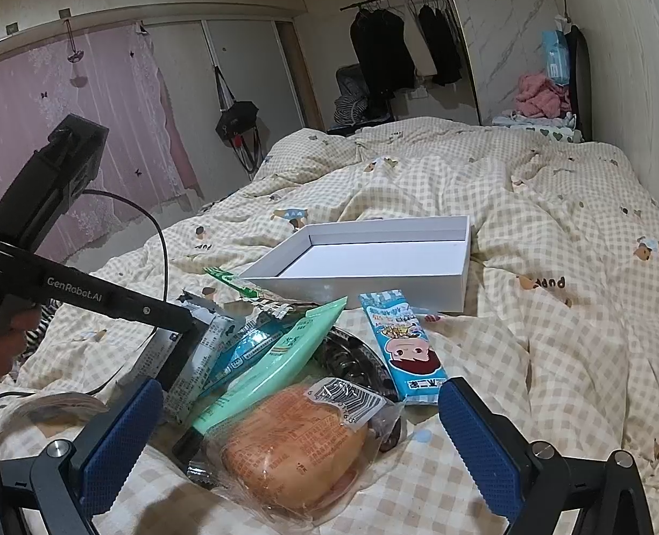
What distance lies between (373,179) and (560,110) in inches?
50.38

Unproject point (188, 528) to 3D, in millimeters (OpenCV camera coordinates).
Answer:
(-47, 90, 81)

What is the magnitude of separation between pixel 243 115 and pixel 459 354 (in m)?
2.191

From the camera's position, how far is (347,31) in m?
2.329

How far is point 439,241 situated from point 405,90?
8.198 feet

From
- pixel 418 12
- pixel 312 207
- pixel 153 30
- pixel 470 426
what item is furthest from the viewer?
pixel 418 12

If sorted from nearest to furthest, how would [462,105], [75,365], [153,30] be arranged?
1. [75,365]
2. [153,30]
3. [462,105]

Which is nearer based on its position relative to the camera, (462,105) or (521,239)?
(521,239)

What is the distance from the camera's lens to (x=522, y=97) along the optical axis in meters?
1.205

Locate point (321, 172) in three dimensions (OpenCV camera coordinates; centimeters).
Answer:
(-2.1, -31.2, 106.1)

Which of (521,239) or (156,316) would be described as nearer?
(156,316)

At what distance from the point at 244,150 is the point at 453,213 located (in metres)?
1.982

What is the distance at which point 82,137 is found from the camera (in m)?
0.140

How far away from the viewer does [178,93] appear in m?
1.703

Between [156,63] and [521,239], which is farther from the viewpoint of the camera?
[156,63]

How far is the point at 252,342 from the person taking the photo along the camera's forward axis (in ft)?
0.743

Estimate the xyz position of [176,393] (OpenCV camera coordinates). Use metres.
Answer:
(-0.094, 0.078, 0.180)

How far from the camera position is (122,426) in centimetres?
7.0

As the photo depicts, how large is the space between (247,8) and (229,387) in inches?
106.25

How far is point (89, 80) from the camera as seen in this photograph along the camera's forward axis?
1185mm

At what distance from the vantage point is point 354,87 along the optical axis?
2.481m

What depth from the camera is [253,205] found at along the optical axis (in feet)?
2.776
